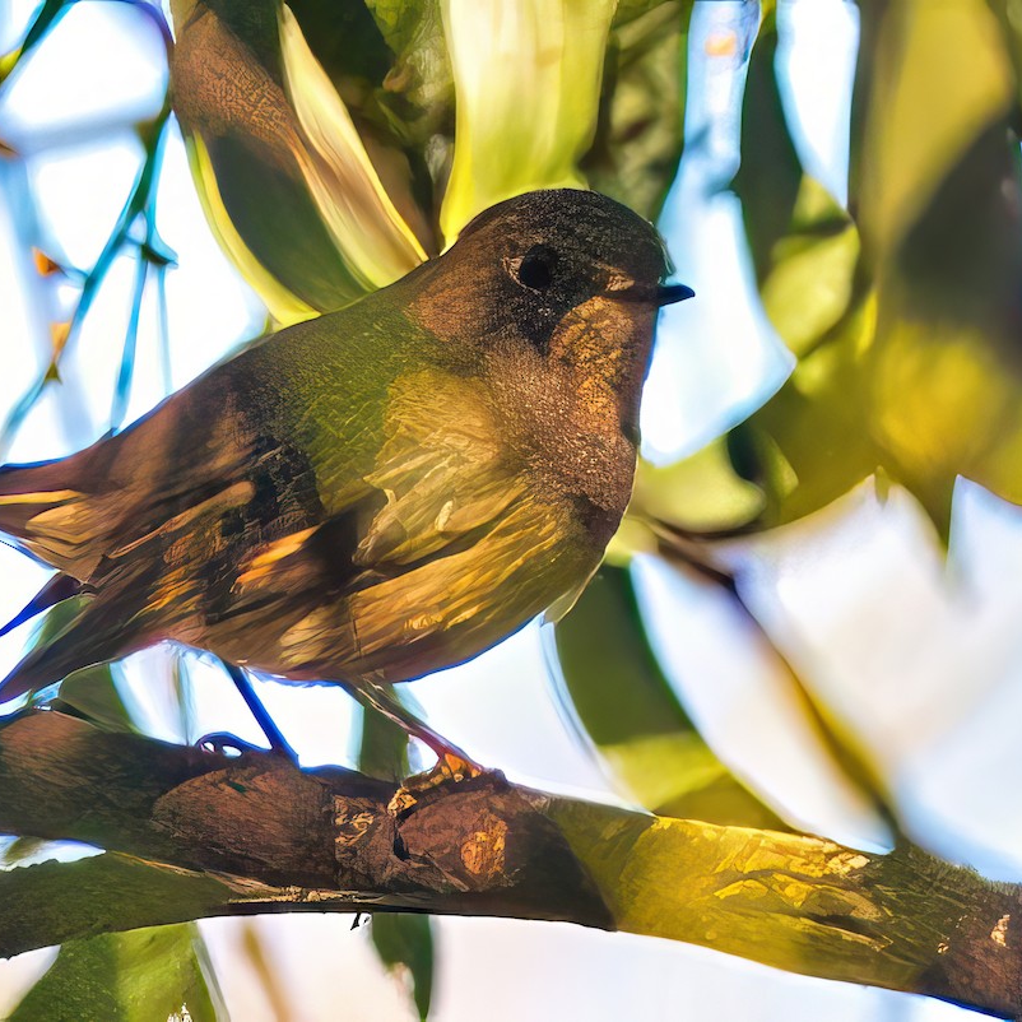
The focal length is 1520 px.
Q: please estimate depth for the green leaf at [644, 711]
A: Somewhere near 0.184 m.
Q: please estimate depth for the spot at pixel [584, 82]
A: Somewhere near 0.192 m.
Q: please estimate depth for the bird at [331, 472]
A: Somewhere near 0.196 m.
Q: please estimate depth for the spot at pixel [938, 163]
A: Somewhere near 0.186 m.
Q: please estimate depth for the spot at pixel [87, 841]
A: Somewhere near 0.202 m.
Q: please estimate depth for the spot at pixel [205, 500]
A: Somewhere near 0.199 m.
